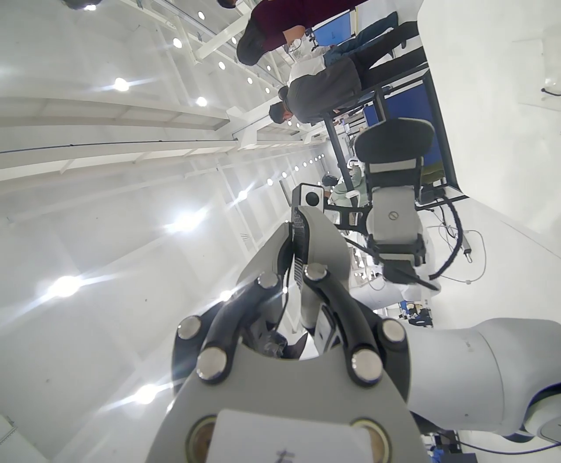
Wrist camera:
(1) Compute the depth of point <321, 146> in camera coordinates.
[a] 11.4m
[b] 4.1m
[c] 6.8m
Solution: [c] 6.8m
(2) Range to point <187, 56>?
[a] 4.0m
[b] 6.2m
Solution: [a] 4.0m
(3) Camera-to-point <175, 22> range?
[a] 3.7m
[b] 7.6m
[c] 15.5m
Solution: [a] 3.7m
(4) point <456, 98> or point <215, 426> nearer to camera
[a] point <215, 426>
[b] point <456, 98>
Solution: [a] point <215, 426>
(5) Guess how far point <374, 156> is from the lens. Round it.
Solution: 0.2m.
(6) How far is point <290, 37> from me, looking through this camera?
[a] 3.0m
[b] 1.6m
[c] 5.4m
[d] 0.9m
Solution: [b] 1.6m
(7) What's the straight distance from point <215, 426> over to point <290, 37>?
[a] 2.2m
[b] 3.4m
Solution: [a] 2.2m
